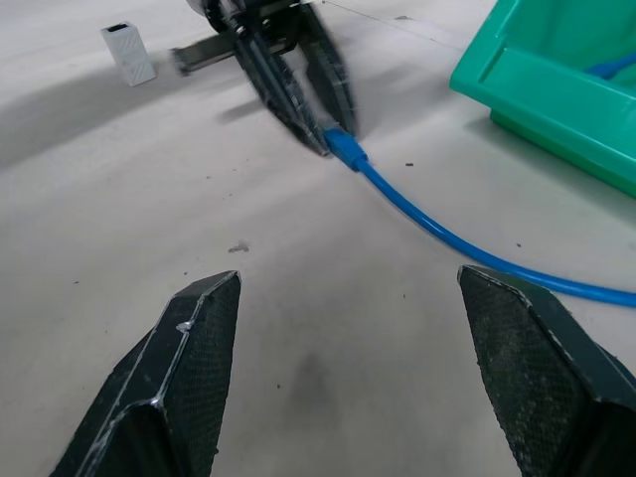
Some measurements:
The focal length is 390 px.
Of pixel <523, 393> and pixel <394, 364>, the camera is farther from pixel <394, 364>.
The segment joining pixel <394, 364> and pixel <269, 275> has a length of five centimetres.
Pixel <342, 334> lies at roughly thirteen centimetres from the camera.
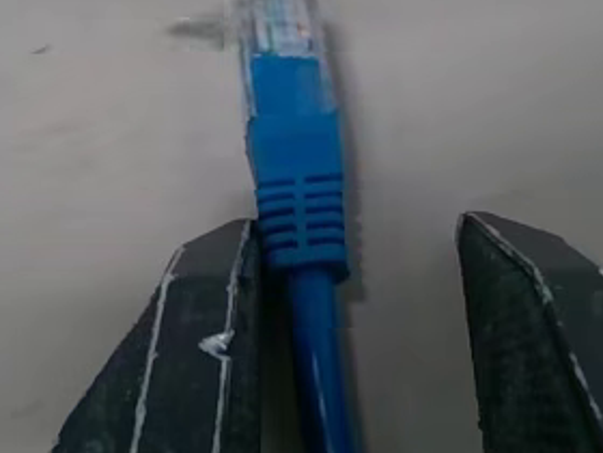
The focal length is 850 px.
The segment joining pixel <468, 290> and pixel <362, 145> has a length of three centimetres.
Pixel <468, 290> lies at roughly nine centimetres from the camera.
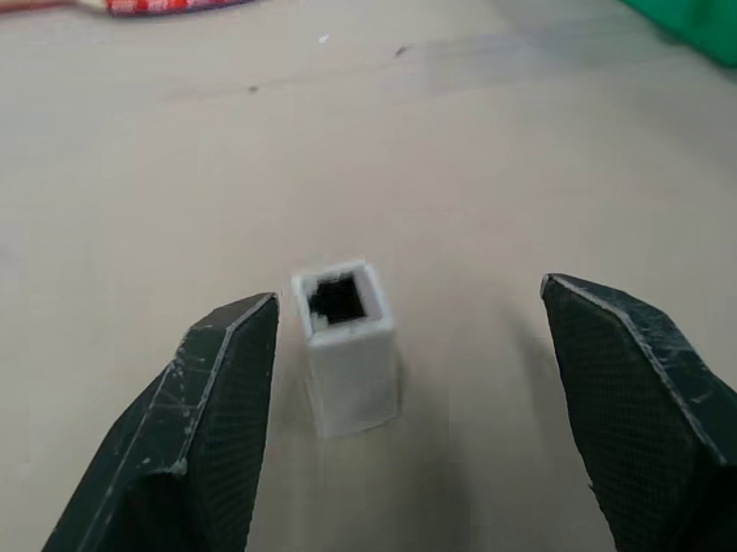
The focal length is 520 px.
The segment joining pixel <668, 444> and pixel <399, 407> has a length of six centimetres.
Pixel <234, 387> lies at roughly seven centimetres from the camera.
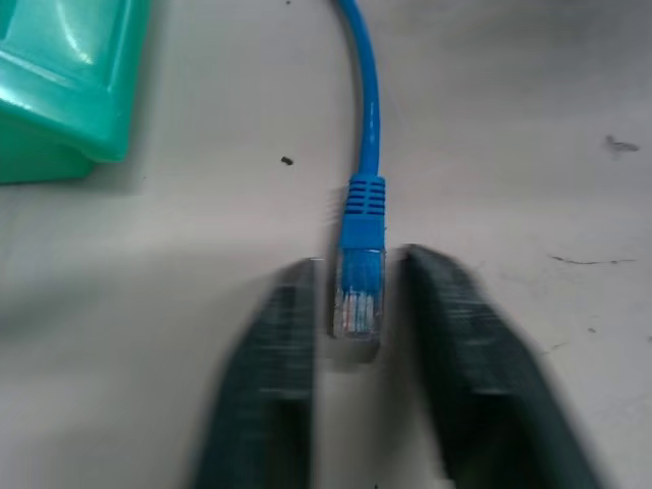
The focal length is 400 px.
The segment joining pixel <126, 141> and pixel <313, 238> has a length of five centimetres.
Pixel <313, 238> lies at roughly ten centimetres from the camera.
